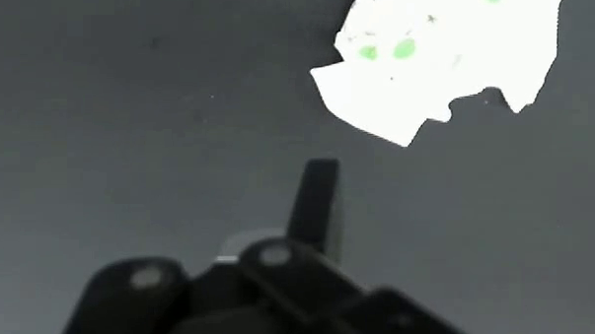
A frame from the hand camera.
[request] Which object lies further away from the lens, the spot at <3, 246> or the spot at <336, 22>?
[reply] The spot at <3, 246> is further.
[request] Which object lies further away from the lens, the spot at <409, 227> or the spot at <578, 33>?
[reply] The spot at <409, 227> is further.
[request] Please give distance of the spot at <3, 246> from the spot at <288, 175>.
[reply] Somewhere around 8.7 inches.
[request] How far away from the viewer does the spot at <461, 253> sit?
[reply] I'd estimate 23.5 inches.
